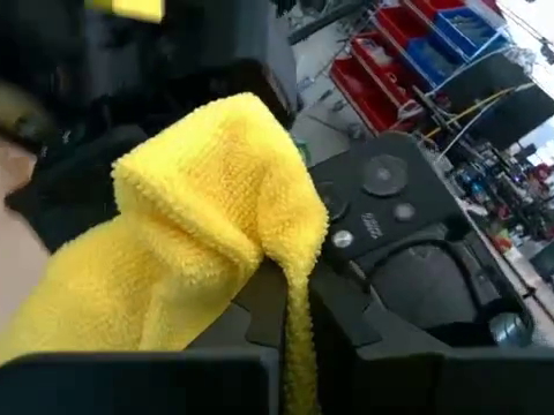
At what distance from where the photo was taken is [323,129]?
4262 mm

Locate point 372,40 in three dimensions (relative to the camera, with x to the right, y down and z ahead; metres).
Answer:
(0.964, -1.697, 3.833)

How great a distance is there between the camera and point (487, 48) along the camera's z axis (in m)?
3.291

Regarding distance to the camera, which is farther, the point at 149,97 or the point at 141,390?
the point at 149,97

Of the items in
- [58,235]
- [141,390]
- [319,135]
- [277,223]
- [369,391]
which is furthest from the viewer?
[319,135]

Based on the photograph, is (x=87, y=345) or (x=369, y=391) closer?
(x=369, y=391)

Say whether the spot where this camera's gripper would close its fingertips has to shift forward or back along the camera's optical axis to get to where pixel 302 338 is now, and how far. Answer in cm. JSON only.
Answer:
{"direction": "back", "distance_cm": 2.6}

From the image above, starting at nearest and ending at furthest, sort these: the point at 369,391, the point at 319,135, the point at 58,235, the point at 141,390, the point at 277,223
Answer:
the point at 141,390 < the point at 369,391 < the point at 277,223 < the point at 58,235 < the point at 319,135

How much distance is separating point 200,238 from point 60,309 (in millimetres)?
49

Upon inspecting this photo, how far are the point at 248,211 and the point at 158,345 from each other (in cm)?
4.5

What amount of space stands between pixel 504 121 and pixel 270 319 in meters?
3.863

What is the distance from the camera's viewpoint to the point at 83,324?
10.5 centimetres

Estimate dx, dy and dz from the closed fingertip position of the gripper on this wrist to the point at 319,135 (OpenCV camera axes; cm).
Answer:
(44.3, -79.5, 393.6)

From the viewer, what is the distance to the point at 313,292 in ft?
0.268

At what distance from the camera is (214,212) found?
10.1 cm

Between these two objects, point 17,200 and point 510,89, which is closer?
point 17,200

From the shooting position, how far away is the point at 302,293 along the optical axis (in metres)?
0.087

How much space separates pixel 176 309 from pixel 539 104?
3.886m

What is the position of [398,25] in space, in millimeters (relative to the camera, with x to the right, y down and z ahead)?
(1154, -1729, 3590)

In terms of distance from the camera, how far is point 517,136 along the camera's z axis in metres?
3.276

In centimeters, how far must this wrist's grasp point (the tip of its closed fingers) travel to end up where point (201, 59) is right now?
8.9

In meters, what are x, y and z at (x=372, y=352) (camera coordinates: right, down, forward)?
(0.014, 0.022, 0.057)

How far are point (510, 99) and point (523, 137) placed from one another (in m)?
0.343

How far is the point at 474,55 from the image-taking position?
10.806 feet

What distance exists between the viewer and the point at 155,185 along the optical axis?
0.318 ft

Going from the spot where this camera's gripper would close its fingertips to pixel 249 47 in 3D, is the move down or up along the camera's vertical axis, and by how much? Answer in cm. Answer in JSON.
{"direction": "up", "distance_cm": 8.0}

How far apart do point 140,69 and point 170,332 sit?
3.97 inches
